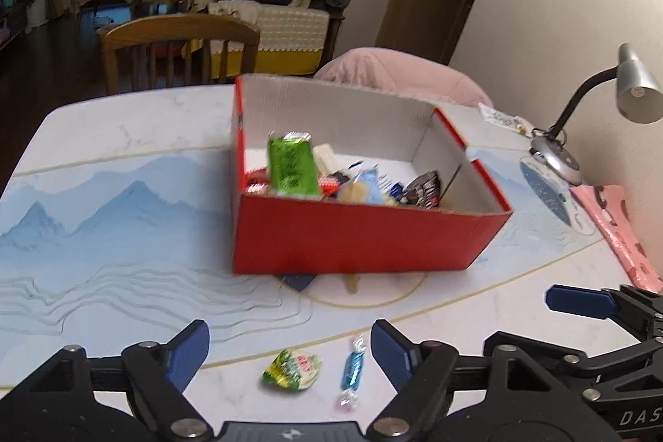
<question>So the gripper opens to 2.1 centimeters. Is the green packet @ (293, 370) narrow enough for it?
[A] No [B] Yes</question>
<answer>[A] No</answer>
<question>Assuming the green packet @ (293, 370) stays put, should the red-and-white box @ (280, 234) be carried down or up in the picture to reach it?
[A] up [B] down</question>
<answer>[B] down</answer>
